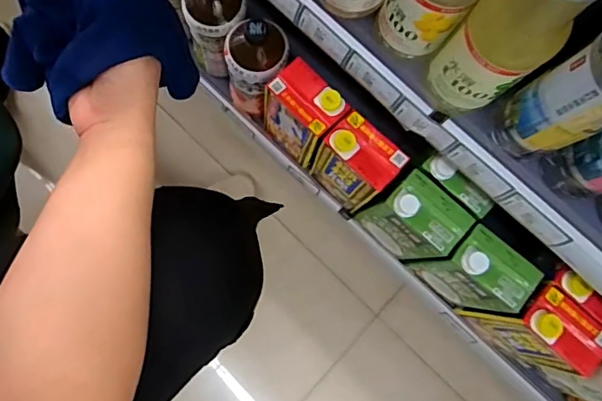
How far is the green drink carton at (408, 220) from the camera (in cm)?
66.1
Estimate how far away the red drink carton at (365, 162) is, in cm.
68.5
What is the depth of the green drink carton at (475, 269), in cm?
64.8
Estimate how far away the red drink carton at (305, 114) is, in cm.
68.7
